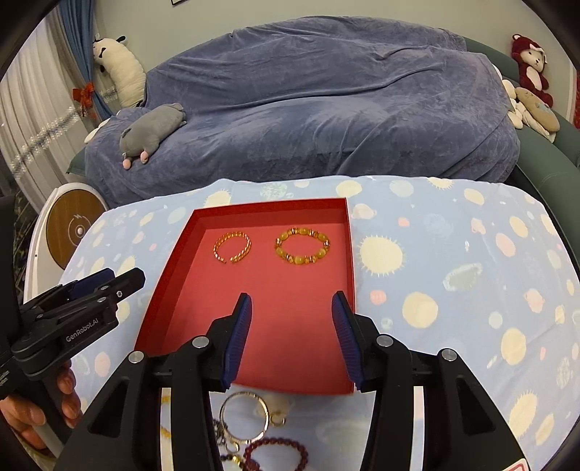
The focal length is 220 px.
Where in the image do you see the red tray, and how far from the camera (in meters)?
[165, 275], 0.273 meters

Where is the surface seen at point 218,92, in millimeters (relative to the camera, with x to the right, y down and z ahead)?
(-413, -860, 1021)

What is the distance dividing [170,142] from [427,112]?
1.17 m

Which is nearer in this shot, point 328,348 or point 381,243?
point 328,348

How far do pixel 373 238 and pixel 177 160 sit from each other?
89.6cm

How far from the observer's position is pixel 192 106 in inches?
43.30

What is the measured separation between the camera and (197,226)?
355mm

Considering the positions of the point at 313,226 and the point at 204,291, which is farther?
the point at 313,226

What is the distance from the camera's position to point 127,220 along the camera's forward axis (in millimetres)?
476

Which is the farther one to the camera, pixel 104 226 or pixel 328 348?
pixel 104 226

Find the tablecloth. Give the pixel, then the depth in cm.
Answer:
(453,254), 26.4 cm

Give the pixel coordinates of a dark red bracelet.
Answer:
[277,453]

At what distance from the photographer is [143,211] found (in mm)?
483

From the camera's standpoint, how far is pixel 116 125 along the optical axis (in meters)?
0.92

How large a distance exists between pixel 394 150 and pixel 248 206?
668 millimetres

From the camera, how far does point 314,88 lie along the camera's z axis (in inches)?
36.57

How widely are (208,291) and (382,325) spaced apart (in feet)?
0.76

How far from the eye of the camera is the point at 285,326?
250mm

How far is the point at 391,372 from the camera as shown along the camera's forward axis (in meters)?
0.06

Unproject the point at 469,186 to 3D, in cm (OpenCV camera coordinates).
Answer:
(36.6, -11.8, 34.4)
